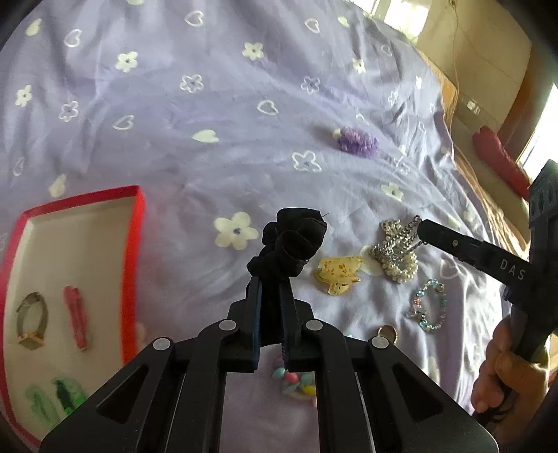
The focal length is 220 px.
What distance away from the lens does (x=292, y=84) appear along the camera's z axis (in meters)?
0.376

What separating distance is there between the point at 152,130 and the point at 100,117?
0.415ft

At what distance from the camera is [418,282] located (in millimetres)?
206

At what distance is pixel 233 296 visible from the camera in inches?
6.74

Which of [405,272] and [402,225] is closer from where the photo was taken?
[405,272]

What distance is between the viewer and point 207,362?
0.189ft

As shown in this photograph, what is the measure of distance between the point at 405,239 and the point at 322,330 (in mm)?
225

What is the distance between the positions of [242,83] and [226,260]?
1.116 ft

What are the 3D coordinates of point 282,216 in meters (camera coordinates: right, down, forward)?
(0.009, -0.008, 0.137)

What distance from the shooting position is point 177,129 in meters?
0.266

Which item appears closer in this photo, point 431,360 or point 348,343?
point 348,343

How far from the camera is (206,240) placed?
0.197 metres

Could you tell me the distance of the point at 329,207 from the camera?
243mm

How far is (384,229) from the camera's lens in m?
0.243

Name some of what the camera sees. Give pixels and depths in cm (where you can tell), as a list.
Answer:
- pink clip [77, 322]
- gold ring [387, 334]
- purple bedsheet [209, 156]: 25.0 cm
- black scrunchie [293, 240]: 11.7 cm

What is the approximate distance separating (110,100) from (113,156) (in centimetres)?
14.5

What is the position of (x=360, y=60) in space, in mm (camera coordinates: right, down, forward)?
(216, -399, 358)

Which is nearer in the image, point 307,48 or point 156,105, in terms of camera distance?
point 156,105
